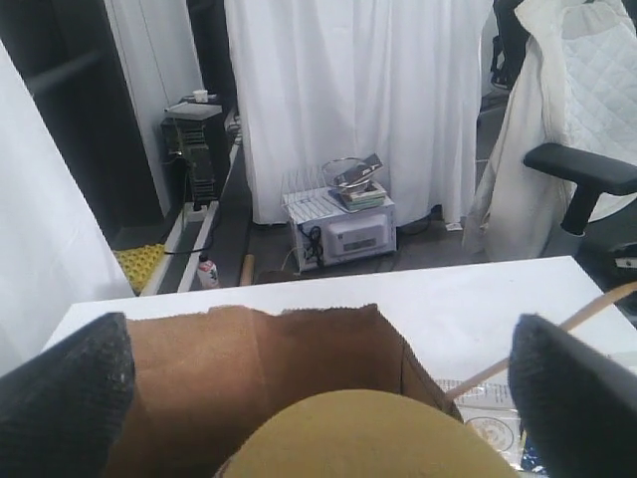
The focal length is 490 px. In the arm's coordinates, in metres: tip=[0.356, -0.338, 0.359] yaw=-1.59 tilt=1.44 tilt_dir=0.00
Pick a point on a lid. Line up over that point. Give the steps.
Lid: pixel (368, 438)
Where the gripper would land: (345, 453)
Error right in the picture ≈ 0.006 m
Error up in the picture ≈ 0.005 m
Picture right, in the arm's axes = (cos(yaw), sin(yaw)) = (cos(-1.59), sin(-1.59)) = (-0.019, -1.000)
Picture up, in the arm's axes = (-sin(yaw), cos(yaw)) = (1.000, -0.019)
Move = error right * picture right + error up * picture up = 0.006 * (-0.019, -1.000) + 0.005 * (1.000, -0.019) = (0.005, -0.006) m
Goal = tip + move = (0.356, -0.338) + (0.005, -0.006) = (0.361, -0.344) m
Length of the move = sqrt(0.005^2 + (-0.006)^2) = 0.008 m
Lined up already (within 0.02 m)? 0.008 < 0.02, so yes
